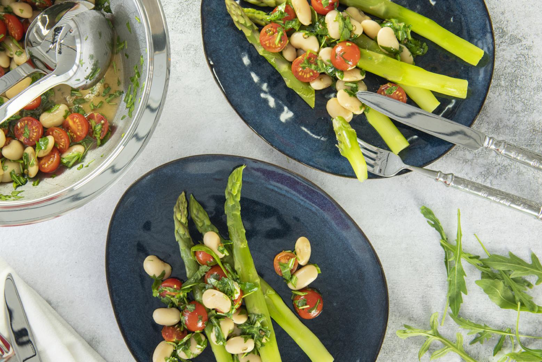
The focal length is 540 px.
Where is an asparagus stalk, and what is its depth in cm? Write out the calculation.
Position in the image: (411, 74)
Edge pixels: (359, 59), (467, 91)
Span in pixels = √((467 − 359)² + (91 − 59)²) = 113 px
Real span ≈ 10.2 cm
Distance = focal length × real span ÷ span in pixels = 540 × 10.2 ÷ 113 = 48.7 cm
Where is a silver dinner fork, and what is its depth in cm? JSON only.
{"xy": [496, 196], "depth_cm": 49.4}
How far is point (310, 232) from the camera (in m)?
0.51
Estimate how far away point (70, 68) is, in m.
0.44
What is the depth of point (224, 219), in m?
0.51
